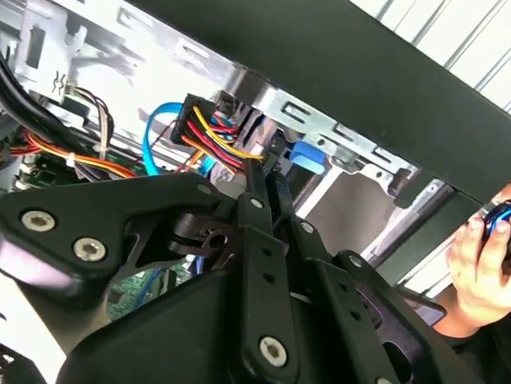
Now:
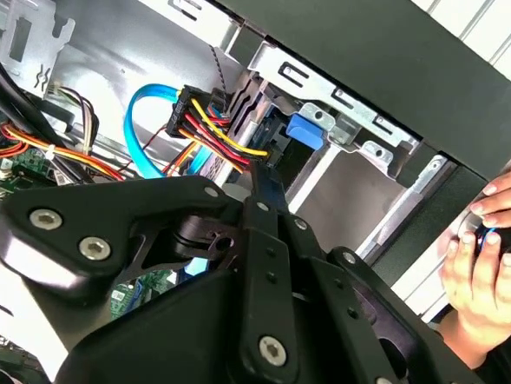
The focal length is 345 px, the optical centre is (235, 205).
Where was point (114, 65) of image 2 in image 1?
[127, 59]
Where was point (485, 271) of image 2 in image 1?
[491, 257]
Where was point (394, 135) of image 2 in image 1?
[393, 164]
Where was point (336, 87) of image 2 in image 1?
[337, 122]
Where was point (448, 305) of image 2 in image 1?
[451, 284]
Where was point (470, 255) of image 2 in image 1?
[478, 240]
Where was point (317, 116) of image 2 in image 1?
[320, 143]
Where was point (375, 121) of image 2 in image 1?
[374, 151]
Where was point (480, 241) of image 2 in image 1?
[489, 226]
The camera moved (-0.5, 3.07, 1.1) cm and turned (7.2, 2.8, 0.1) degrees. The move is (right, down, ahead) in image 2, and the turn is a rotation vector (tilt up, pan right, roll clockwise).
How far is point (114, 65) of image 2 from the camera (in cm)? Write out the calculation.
Same point in image 1: (127, 59)
Lens distortion: small
Corrected for the turn = (127, 59) rotated by (-7.2, -2.8, -0.1) degrees = (113, 106)
Parallax in y = 106 - 65 = 41 px
Pixels from centre = 106 - 205 = -99 px
Depth = (focal length * move down - pixels from centre * move ahead) / parallax = (345 * 3.07 - (-99) * 1.1) / 41 = (1059.15 - (-108.9)) / 41 = 1168.05 / 41 = 28.5 cm
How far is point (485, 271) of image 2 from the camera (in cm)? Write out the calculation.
Same point in image 1: (491, 257)
Lens distortion: small
Corrected for the turn = (491, 257) rotated by (-7.2, -2.8, -0.1) degrees = (472, 299)
Parallax in y = 299 - 271 = 28 px
Pixels from centre = 299 - 205 = 94 px
Depth = (focal length * move down - pixels from centre * move ahead) / parallax = (345 * 3.07 - 94 * 1.1) / 28 = (1059.15 - 103.4) / 28 = 955.75 / 28 = 34.1 cm
